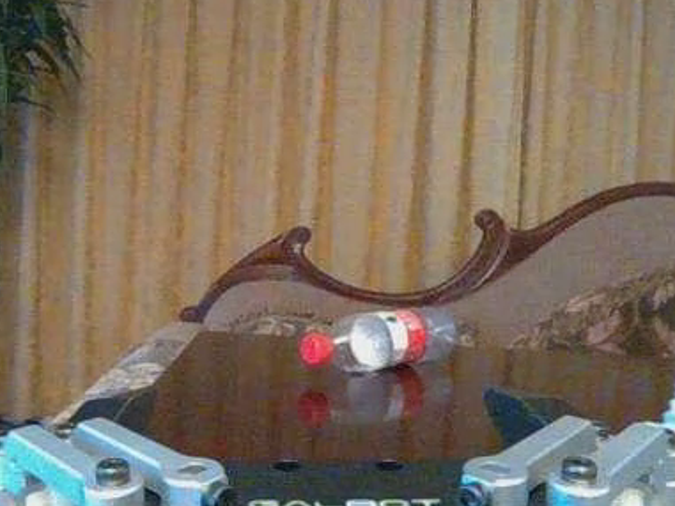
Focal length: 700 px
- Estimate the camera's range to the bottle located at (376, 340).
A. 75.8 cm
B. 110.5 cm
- A
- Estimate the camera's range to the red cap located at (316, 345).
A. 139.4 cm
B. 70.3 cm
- B
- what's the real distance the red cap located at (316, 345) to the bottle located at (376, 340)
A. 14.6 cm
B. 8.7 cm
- B
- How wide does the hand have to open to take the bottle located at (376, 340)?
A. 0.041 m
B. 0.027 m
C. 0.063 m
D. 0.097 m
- C
